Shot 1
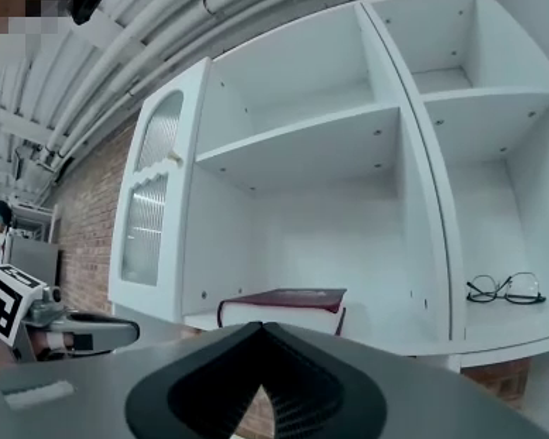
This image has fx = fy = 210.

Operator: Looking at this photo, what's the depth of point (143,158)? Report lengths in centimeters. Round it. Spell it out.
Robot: fifty-two centimetres
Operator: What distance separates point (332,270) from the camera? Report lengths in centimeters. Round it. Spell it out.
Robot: forty-eight centimetres
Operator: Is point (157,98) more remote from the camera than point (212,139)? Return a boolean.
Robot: true
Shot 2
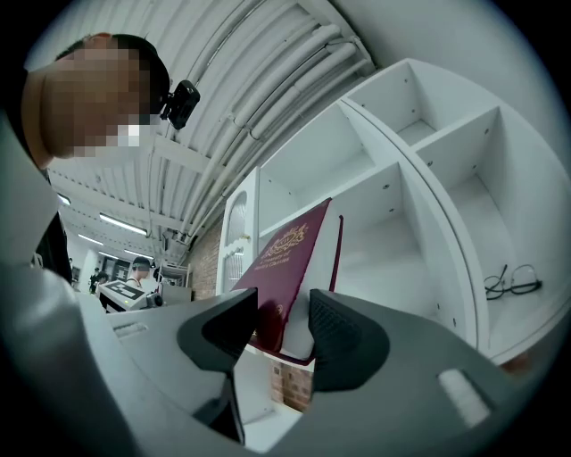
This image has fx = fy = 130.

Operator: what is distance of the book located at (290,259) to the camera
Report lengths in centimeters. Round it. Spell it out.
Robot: thirteen centimetres
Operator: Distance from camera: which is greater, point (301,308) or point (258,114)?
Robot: point (258,114)
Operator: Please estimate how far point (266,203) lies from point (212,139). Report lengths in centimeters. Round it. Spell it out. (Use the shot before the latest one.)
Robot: twenty-two centimetres
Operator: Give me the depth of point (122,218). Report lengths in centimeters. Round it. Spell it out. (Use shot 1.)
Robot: forty-nine centimetres
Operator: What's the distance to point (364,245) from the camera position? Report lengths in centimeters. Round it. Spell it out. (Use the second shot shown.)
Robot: thirty-nine centimetres
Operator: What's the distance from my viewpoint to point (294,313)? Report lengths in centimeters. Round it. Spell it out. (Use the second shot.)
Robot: nine centimetres
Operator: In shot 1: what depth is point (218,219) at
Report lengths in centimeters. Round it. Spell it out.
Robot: forty-seven centimetres
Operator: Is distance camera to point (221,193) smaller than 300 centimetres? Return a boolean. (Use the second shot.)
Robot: true
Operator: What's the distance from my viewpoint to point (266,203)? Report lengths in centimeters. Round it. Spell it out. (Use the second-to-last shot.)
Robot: fifty-nine centimetres
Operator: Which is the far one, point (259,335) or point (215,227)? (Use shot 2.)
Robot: point (215,227)
